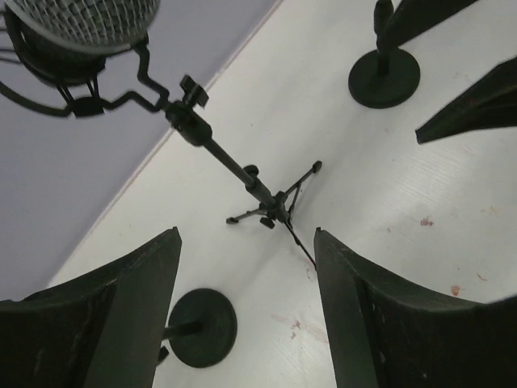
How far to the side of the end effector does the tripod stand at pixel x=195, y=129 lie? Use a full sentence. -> The side-to-side move that centers the gripper on the tripod stand at pixel x=195, y=129 is 4.2 cm to the left.
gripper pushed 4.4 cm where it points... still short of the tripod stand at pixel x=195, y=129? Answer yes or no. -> Yes.
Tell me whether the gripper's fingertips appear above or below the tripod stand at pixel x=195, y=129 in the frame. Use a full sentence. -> The gripper's fingertips appear below the tripod stand at pixel x=195, y=129 in the frame.
